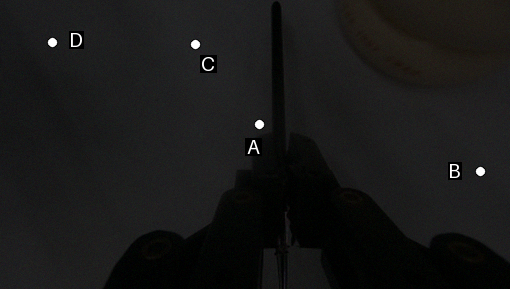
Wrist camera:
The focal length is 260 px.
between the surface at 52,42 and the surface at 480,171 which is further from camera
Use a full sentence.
Comparing how far the surface at 52,42 and the surface at 480,171 are from the camera, the farther is the surface at 52,42.
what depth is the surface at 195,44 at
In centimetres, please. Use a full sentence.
The distance between the camera and the surface at 195,44 comes out to 15.9 centimetres.
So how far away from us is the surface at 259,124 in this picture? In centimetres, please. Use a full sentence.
The surface at 259,124 appears at a camera distance of 14.6 centimetres.
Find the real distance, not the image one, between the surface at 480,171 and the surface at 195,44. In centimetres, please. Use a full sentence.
A string stretched from the surface at 480,171 to the surface at 195,44 would measure 17.4 centimetres.
